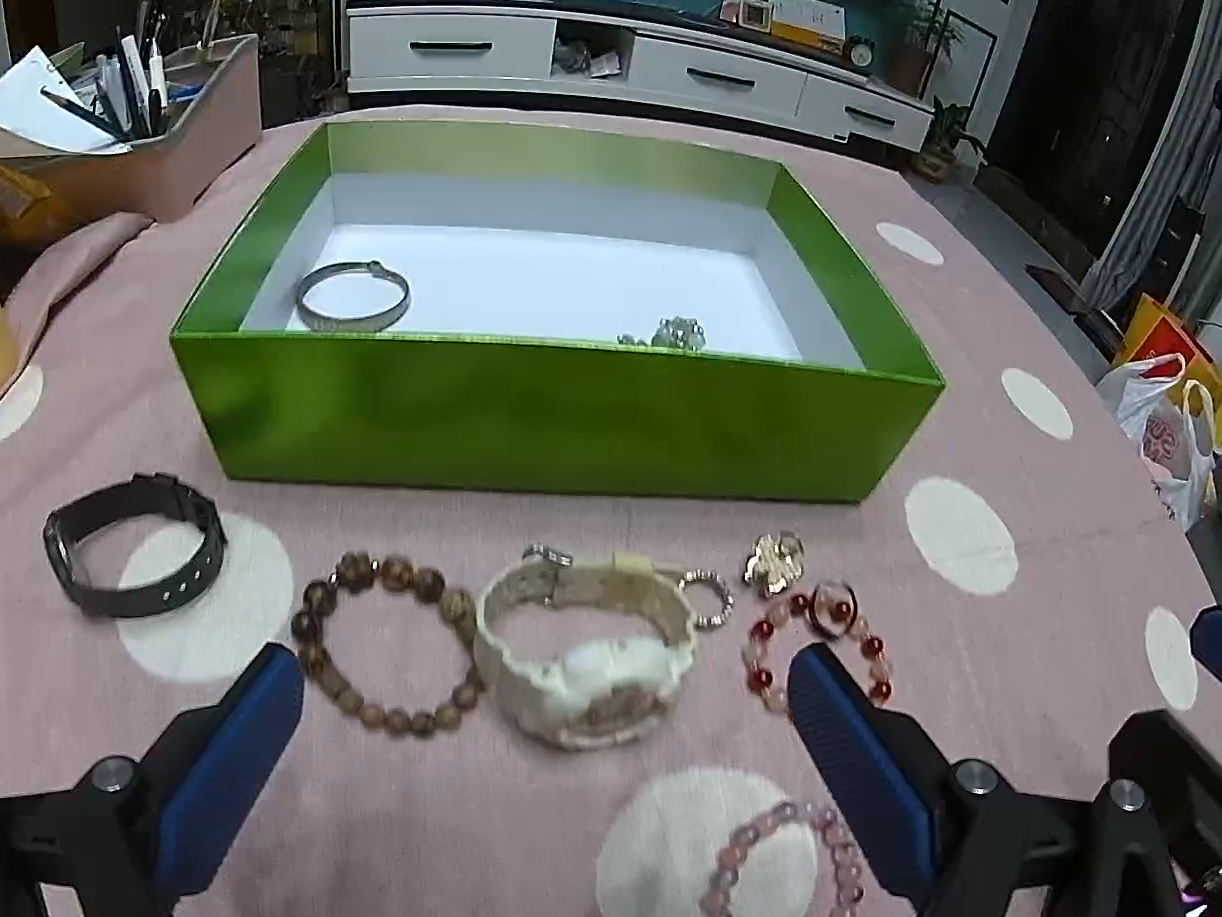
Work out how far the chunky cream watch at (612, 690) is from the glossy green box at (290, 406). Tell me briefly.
Just about 136 millimetres.
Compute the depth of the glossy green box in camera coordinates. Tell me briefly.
Approximately 194 millimetres.
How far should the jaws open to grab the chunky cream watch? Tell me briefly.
Roughly 62 millimetres.
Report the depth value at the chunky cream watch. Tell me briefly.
Roughly 154 millimetres.
